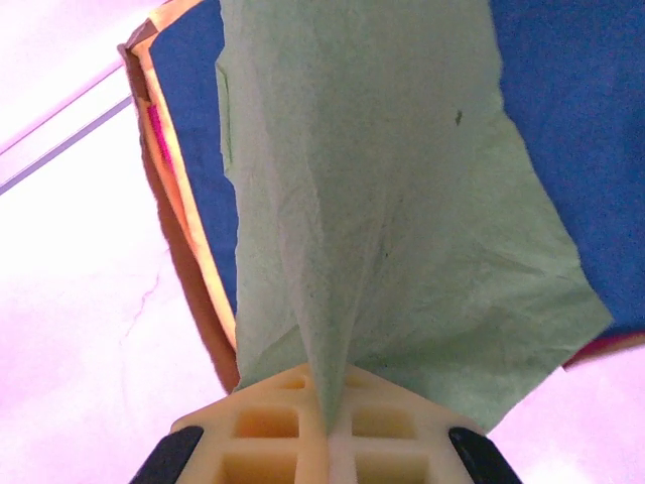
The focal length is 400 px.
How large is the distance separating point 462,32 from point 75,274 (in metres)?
0.276

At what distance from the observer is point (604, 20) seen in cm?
13.5

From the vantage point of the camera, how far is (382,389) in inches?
3.01

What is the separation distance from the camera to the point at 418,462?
0.059 meters

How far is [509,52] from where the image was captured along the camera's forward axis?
145 millimetres

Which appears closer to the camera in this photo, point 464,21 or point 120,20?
point 464,21

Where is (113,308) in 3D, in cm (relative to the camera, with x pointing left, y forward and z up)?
(14.0, 26.6, -4.5)

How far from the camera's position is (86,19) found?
0.234 m

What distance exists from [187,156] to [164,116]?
2.7cm

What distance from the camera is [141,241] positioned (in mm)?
259

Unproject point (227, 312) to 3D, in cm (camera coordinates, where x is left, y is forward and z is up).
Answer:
(4.4, 18.8, -3.3)

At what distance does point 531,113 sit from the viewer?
0.145 metres

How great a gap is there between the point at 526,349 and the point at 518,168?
6.8 centimetres

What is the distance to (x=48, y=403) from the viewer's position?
282mm

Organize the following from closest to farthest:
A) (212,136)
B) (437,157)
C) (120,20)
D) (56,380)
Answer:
(437,157) → (212,136) → (120,20) → (56,380)

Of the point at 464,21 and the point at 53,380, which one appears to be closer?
the point at 464,21

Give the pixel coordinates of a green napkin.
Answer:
(383, 222)

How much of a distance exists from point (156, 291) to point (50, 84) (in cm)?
16.0
